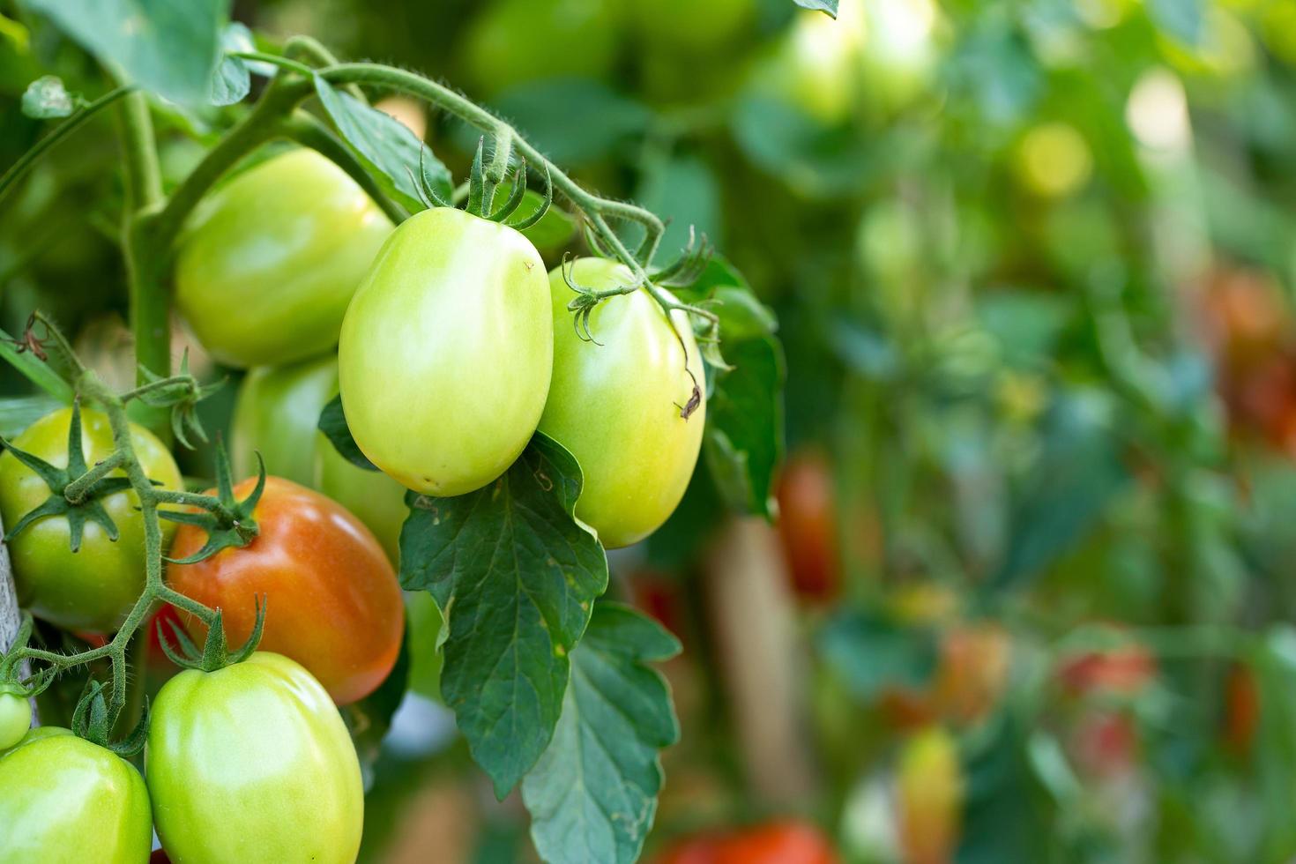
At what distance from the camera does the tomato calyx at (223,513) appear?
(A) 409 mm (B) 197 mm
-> A
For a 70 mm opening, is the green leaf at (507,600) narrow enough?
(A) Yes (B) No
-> A
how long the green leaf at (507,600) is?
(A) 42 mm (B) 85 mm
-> B
